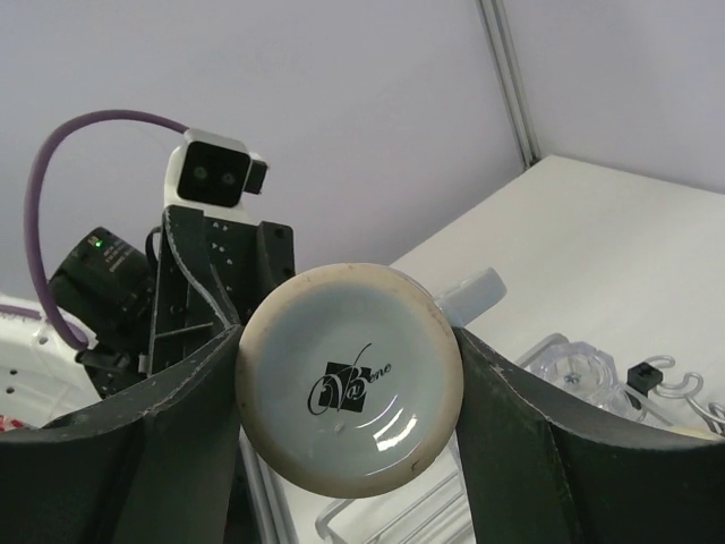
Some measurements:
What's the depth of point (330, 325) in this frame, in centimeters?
It's 12.9 centimeters away.
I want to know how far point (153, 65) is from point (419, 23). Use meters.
~0.423 meters
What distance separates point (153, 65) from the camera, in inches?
24.2 inches.
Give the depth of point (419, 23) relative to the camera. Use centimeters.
Close to 73.1 centimeters.
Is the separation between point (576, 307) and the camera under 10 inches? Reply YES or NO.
NO.
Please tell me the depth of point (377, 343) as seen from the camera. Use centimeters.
Close to 12.9 centimeters.
